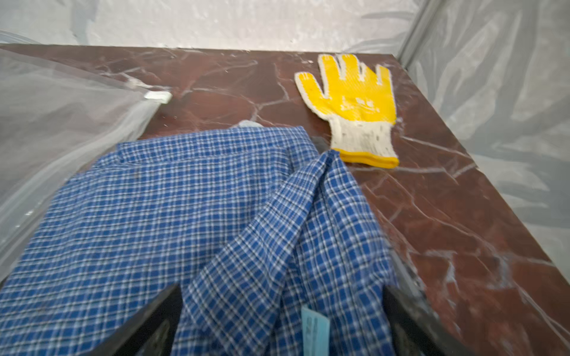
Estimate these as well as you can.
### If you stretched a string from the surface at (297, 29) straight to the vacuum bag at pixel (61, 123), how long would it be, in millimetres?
383

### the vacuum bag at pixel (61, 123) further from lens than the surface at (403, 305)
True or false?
True

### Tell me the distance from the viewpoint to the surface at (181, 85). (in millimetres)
298

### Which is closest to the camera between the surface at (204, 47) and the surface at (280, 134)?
surface at (280, 134)

